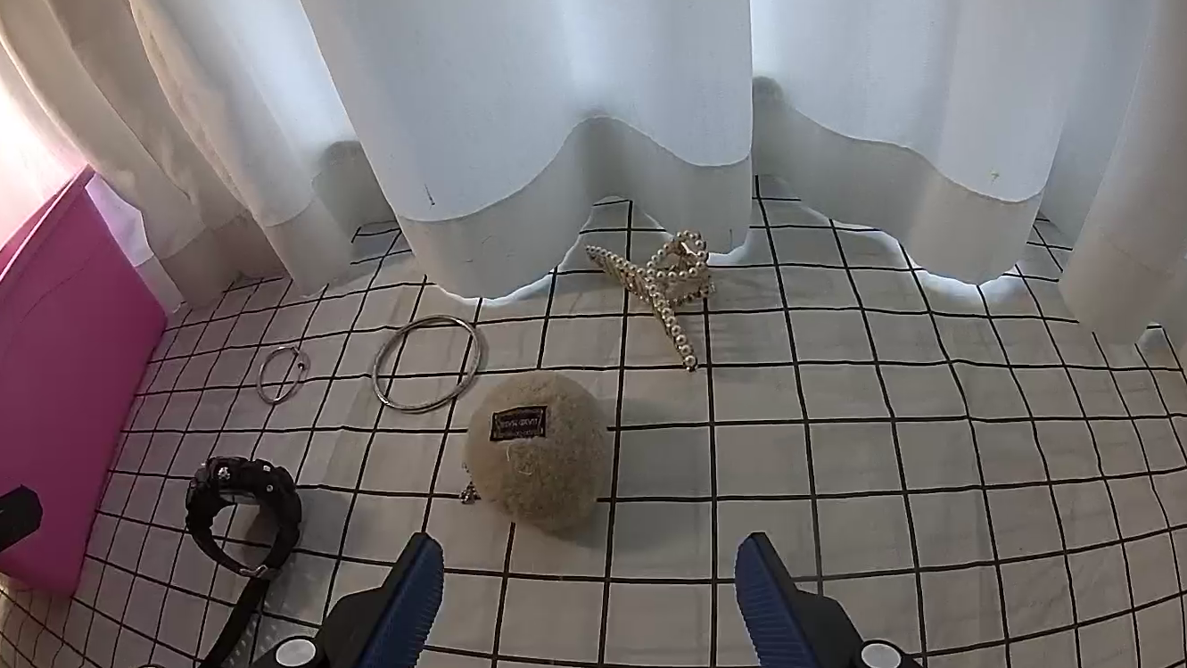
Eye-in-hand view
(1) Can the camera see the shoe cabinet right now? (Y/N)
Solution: N
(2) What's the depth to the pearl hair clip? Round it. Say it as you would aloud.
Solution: twelve inches
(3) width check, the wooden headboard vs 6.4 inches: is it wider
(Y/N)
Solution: no wooden headboard in view
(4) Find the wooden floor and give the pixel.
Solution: no wooden floor in this image
